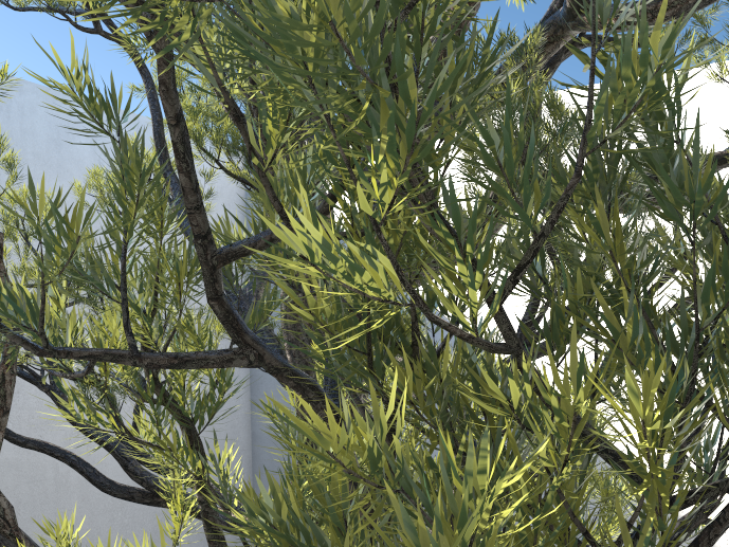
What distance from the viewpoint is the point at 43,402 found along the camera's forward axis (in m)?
4.78

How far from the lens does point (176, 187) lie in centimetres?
216

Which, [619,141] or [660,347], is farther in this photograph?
[619,141]

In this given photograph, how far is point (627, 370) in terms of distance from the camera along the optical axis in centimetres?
25

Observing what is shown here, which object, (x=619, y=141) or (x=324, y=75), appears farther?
(x=619, y=141)

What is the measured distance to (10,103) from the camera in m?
4.81

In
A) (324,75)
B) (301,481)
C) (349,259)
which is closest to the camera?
(324,75)

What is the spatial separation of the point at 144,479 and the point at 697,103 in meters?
3.75

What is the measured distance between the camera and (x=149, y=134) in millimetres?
5595

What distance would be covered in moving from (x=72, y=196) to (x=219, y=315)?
4.84 m

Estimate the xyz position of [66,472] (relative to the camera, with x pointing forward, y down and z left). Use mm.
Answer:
(4849, 1029, 1541)

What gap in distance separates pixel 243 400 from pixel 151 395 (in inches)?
220

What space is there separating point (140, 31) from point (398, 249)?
120mm

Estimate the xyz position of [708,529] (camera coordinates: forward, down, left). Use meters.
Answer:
(0.31, 0.09, -0.12)

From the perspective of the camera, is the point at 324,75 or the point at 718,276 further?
the point at 718,276

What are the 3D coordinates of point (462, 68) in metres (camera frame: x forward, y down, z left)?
(0.33, -0.07, -0.03)

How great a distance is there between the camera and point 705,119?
4.73 metres

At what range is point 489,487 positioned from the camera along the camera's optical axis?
30 centimetres

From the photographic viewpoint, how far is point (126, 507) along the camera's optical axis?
5163mm

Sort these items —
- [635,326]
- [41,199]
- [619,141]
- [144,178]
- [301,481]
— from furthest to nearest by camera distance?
[301,481]
[144,178]
[41,199]
[619,141]
[635,326]

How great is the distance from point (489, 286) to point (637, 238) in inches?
2.0

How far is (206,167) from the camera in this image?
599cm

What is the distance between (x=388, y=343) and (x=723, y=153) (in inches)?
58.9
